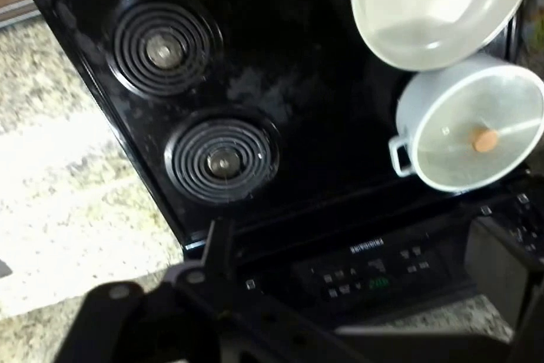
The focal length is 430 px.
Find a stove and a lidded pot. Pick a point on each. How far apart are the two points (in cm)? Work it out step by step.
Stove: pixel (329, 141), depth ≈ 84.8 cm
Lidded pot: pixel (461, 123), depth ≈ 74.8 cm
Difference in the image plane ≈ 21.7 cm
Depth difference = 84.8 − 74.8 = 10.0 cm
Distance = √(difference in the image plane² + depth difference²) = √(21.7² + 10.0²) = 23.9 cm
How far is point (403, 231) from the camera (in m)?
0.871
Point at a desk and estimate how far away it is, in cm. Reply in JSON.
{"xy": [41, 170], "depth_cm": 84.8}
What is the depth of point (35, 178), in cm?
85.7
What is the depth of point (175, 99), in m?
0.742
